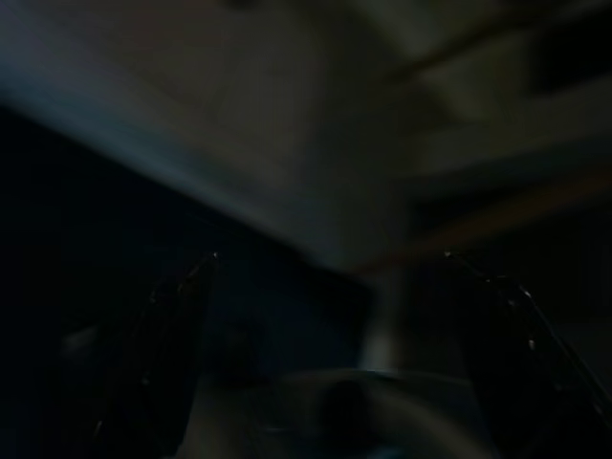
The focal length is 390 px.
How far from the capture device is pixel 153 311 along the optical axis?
0.253 feet

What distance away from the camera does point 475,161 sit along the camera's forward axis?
99.8 centimetres

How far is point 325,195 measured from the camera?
38.20 inches

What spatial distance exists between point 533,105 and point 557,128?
10.3 cm

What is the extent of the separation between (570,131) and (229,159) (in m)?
0.765

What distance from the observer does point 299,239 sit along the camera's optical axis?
0.896 meters

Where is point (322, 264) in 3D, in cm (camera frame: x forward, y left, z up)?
(93.5, -3.3, -8.5)

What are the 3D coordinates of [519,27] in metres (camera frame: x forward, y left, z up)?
(0.880, -0.479, 0.459)

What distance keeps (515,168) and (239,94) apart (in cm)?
68.9

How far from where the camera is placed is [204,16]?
0.838 m

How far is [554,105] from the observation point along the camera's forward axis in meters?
0.923

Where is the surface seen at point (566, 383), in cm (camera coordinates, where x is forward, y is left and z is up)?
(6.5, -4.3, -2.6)

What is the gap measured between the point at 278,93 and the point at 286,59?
0.093 meters

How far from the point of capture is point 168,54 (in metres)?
0.817

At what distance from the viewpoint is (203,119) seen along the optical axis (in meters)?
0.821

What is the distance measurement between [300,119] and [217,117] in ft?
0.685

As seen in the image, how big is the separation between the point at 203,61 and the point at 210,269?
0.837 meters

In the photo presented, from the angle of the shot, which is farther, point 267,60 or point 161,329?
point 267,60

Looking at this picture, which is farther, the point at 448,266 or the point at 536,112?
the point at 536,112

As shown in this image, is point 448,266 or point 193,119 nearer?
point 448,266

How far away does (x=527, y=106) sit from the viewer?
97.8cm
